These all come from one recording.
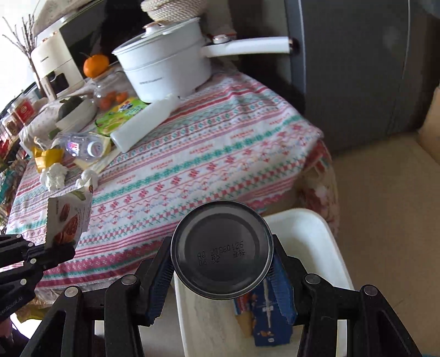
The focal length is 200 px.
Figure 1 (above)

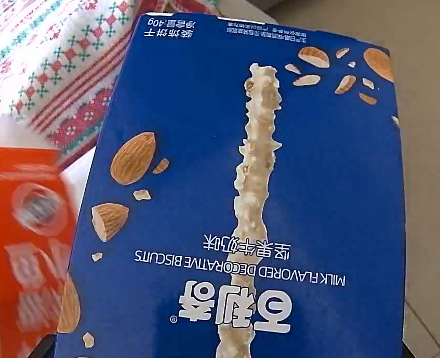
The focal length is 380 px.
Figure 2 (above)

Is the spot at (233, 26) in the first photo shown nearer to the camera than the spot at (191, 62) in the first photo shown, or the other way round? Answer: Of the spot at (191, 62) in the first photo shown and the spot at (233, 26) in the first photo shown, the shallower in depth is the spot at (191, 62) in the first photo shown.
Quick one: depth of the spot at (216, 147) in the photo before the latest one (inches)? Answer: From the lens, the spot at (216, 147) in the photo before the latest one is about 12.8 in away.
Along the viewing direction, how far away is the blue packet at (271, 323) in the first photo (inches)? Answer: The blue packet at (271, 323) in the first photo sits 14.0 in from the camera.
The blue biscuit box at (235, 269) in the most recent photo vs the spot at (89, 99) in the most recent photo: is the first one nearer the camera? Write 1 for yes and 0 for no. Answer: 1
